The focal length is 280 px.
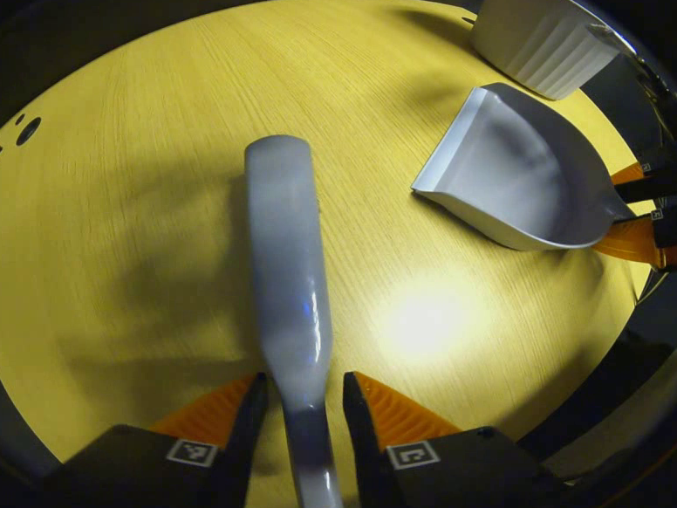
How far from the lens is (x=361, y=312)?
0.170m

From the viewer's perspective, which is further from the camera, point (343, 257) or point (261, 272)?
point (343, 257)

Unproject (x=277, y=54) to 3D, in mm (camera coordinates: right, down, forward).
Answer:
(-51, -219, 199)

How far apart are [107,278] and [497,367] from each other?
30.6 centimetres

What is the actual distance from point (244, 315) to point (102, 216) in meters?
0.148

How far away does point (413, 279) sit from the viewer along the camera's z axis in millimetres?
179

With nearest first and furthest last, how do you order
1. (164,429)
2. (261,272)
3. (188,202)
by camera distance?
(164,429) < (261,272) < (188,202)

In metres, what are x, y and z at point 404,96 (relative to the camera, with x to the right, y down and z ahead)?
(0.064, -0.159, 0.209)

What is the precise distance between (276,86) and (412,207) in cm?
16.0

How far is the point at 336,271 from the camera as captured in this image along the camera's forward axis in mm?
173

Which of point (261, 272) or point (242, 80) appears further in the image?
point (242, 80)

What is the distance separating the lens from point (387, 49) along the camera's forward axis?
224 mm

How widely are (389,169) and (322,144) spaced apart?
5.2 cm

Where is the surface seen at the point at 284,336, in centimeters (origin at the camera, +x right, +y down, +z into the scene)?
(-2.3, 4.2, 11.7)

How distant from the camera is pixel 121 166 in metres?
0.166

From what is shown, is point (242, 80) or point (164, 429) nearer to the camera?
point (164, 429)

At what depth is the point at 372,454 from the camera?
0.231 ft

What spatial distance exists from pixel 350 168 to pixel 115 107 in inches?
9.70

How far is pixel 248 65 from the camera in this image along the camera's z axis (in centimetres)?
19.3

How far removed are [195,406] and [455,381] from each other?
16.9 centimetres

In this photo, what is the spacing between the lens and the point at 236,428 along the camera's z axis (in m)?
0.081

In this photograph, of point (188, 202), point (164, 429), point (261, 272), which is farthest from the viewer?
point (188, 202)

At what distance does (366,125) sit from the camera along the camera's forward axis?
194 mm
